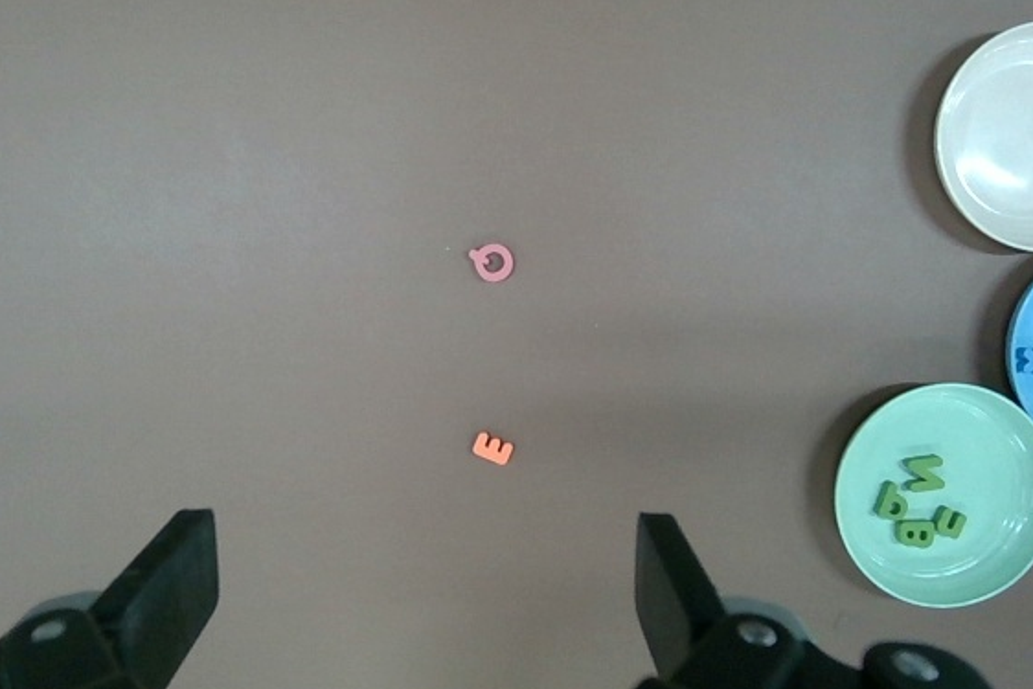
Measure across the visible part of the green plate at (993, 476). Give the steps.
Actual size ≈ 19.7 cm
Opposite edges: (943, 384), (943, 607)
Apparent size = 607 − 384 = 223 px
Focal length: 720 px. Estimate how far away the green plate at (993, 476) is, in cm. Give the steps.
Distance from the camera = focal length × actual size ÷ apparent size = 720 × 19.7 ÷ 223 = 63.6 cm
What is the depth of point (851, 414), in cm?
64.2
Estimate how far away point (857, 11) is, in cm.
63.0
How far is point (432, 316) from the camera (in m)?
0.629
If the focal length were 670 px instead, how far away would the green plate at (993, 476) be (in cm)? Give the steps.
Distance from the camera = focal length × actual size ÷ apparent size = 670 × 19.7 ÷ 223 = 59.2 cm
